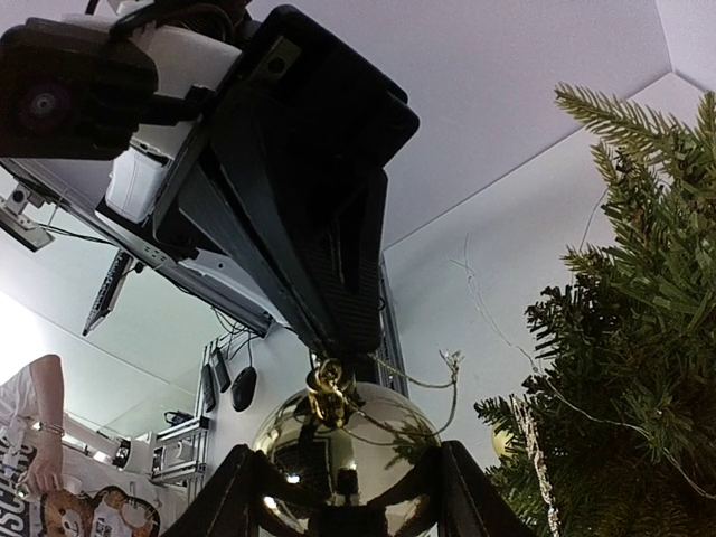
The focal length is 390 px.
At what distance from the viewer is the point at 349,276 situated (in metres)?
0.111

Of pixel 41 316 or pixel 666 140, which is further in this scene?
pixel 41 316

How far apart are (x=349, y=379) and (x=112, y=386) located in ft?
7.574

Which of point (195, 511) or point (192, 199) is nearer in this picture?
point (195, 511)

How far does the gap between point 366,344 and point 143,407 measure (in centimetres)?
245.9

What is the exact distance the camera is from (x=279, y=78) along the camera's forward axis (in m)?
0.118

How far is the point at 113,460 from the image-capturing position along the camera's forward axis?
2.834 ft

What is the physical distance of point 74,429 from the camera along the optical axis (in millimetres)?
808

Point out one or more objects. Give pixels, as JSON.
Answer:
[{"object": "printed shirt", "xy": [28, 498]}]

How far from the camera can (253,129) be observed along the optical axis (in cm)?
10.0

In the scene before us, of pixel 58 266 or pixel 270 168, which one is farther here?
pixel 58 266

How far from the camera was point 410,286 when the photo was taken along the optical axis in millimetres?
681

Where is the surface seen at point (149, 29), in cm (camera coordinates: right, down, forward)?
(-6.2, -7.4, 9.3)

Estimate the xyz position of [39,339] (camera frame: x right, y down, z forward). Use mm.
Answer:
(-1586, 360, 1502)

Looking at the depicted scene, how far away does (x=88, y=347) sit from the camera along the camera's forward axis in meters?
1.565

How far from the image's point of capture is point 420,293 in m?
0.653

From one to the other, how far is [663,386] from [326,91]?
0.146 meters

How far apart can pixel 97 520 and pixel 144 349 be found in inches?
41.29
